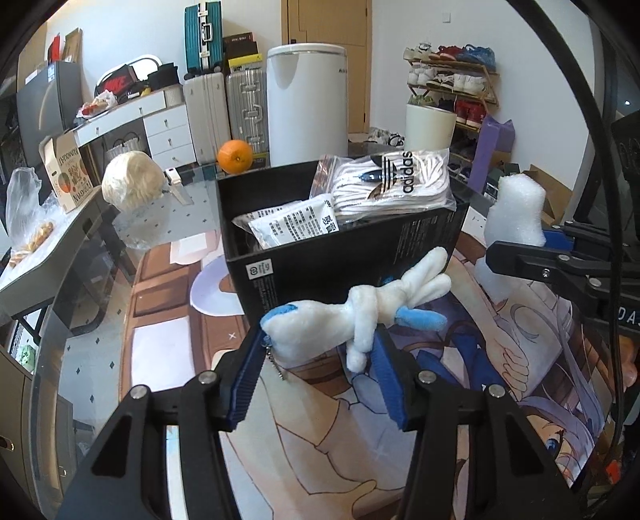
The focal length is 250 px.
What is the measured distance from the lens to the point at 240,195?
207 mm

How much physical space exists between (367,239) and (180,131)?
6.227 feet

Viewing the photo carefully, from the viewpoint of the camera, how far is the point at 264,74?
1335 mm

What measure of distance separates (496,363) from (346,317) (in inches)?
5.12

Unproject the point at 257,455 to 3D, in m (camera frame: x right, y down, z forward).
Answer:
(-0.034, 0.105, 0.103)

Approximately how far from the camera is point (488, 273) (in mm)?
160

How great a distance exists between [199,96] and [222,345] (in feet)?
6.037

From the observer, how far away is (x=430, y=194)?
15.7cm

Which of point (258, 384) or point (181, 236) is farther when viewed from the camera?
point (181, 236)

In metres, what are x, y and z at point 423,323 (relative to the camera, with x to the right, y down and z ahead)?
(0.058, 0.032, 0.126)

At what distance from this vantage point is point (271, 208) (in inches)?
8.57

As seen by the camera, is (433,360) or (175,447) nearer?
(175,447)

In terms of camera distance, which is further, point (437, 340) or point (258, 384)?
point (437, 340)

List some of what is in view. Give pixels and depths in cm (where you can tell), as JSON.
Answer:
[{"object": "side table", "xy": [48, 244]}, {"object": "black box", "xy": [344, 260], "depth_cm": 14.2}, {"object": "foam", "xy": [516, 228], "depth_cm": 10.3}, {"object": "white packet", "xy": [292, 220], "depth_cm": 17.8}, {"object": "printed mat", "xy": [373, 447], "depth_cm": 10.8}]

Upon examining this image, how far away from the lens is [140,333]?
0.159 m

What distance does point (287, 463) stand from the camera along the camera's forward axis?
0.331ft

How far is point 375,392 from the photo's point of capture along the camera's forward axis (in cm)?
13.3

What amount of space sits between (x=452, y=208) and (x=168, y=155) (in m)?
1.970
